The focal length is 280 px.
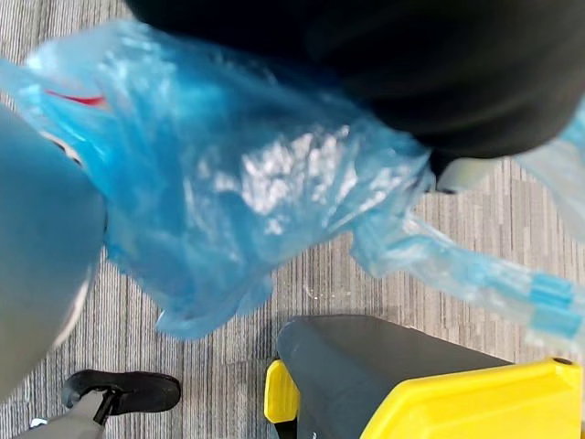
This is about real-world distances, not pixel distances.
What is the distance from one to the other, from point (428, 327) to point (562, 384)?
1.586 ft

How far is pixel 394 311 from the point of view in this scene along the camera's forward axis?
29.49 inches

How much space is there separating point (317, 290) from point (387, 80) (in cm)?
64.0

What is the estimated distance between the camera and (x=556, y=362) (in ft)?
1.117

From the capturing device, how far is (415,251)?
0.268 ft

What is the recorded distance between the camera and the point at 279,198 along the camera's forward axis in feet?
0.224

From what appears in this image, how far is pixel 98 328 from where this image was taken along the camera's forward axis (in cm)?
51.5

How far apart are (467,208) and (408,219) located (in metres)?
0.937

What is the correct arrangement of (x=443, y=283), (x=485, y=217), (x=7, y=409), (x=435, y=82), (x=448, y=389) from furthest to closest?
(x=485, y=217) → (x=7, y=409) → (x=448, y=389) → (x=443, y=283) → (x=435, y=82)

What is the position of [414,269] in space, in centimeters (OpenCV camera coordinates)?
(3.5, 1.3, 8.4)

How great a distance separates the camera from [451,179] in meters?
0.081

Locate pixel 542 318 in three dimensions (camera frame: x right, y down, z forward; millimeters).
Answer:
(68, 26, 78)

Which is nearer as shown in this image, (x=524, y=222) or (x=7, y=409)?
(x=7, y=409)

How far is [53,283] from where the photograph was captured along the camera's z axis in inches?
2.38

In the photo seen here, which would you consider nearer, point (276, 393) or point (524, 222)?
point (276, 393)

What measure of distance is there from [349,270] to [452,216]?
395mm

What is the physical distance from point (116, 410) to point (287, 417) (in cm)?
32.4

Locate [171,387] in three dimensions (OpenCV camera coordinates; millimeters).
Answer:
(-253, 313, 544)

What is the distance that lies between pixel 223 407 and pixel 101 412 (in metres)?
0.226

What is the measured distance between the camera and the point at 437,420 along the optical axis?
24.7 cm

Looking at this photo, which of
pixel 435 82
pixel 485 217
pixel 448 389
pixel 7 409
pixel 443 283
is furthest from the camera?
pixel 485 217

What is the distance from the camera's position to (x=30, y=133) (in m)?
0.055

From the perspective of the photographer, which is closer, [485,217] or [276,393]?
[276,393]
